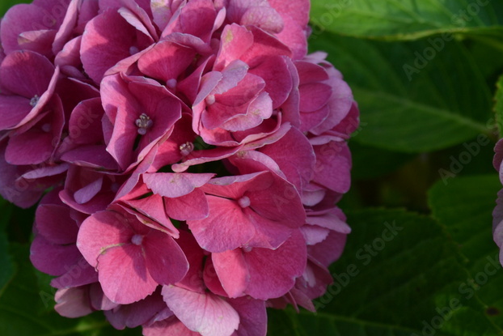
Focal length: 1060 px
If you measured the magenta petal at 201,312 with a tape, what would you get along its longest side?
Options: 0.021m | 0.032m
0.032m
